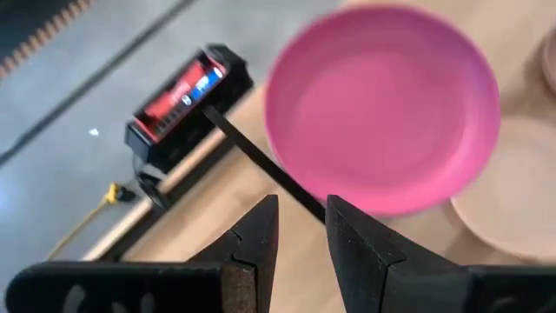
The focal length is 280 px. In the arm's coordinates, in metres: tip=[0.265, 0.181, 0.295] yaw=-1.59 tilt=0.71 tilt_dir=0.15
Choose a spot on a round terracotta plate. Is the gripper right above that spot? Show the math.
Round terracotta plate: at (505, 205)
Where the gripper would land: (319, 247)
Offset right in the picture ≈ 0.252 m
Offset up in the picture ≈ 0.052 m
Picture right, in the arm's axes = (cos(yaw), sin(yaw)) = (cos(-1.59), sin(-1.59)) = (-0.019, -1.000)
Picture up, in the arm's axes = (-sin(yaw), cos(yaw)) = (1.000, -0.019)
Move = offset right × picture right + offset up × picture up = 0.252 × (-0.019, -1.000) + 0.052 × (1.000, -0.019) = (0.047, -0.253) m
Target = tip + move = (0.265, 0.181) + (0.047, -0.253) = (0.312, -0.072) m
Length of the move = √(0.047² + (-0.253)²) = 0.257 m
Lined up (within 0.02 m)? 0.257 ≥ 0.02, so no
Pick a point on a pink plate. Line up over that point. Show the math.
Pink plate: at (383, 112)
Where the gripper would land: (319, 247)
Offset right in the picture ≈ 0.067 m
Offset up in the picture ≈ 0.110 m
Picture right, in the arm's axes = (cos(yaw), sin(yaw)) = (cos(-1.59), sin(-1.59)) = (-0.019, -1.000)
Picture up, in the arm's axes = (-sin(yaw), cos(yaw)) = (1.000, -0.019)
Move = offset right × picture right + offset up × picture up = 0.067 × (-0.019, -1.000) + 0.110 × (1.000, -0.019) = (0.109, -0.069) m
Target = tip + move = (0.265, 0.181) + (0.109, -0.069) = (0.374, 0.112) m
Length of the move = √(0.109² + (-0.069)²) = 0.129 m
Lined up to begin with (within 0.02 m)? 0.129 ≥ 0.02, so no
